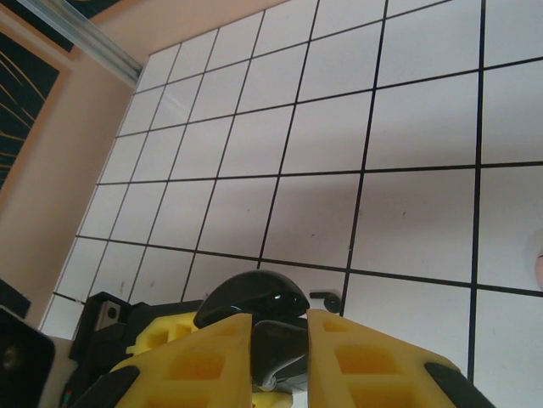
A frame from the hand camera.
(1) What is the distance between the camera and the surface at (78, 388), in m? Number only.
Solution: 0.145
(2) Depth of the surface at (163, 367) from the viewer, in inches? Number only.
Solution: 2.5
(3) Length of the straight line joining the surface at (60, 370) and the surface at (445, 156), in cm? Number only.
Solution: 31.4
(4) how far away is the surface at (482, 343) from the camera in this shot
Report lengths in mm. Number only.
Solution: 235
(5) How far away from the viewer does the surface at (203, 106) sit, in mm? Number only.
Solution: 527
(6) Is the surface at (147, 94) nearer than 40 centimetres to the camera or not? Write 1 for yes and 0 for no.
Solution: 0
